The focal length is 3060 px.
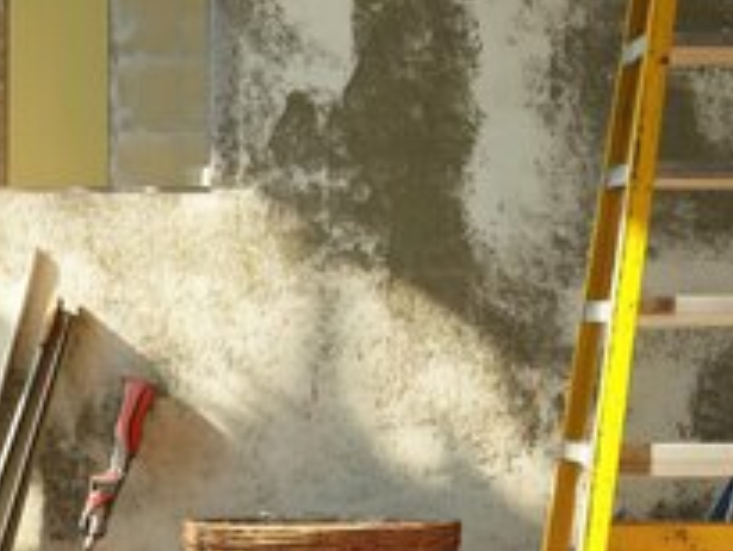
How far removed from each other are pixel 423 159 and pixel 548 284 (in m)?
0.41

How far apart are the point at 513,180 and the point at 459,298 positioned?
0.30 m

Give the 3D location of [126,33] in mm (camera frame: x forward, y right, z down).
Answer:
(12934, -1017, -1024)

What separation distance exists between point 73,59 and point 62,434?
19.8 ft

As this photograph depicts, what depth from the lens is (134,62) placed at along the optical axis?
12.8m

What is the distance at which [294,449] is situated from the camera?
277 inches

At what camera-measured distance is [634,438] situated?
23.2ft

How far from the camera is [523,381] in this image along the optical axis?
7039 mm

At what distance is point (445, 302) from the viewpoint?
7053 mm

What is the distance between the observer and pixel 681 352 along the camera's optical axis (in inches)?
278

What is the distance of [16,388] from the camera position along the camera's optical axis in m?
7.02

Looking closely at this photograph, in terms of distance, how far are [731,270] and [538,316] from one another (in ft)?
1.50

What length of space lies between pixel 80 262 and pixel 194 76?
5.85 m

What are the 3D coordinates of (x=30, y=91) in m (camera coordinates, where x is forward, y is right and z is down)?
(13.01, -1.44, -0.79)

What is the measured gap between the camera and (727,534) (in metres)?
6.36

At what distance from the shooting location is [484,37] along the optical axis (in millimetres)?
7063

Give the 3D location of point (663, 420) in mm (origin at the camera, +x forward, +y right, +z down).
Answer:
(7059, 682, 333)

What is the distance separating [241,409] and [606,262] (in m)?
1.04
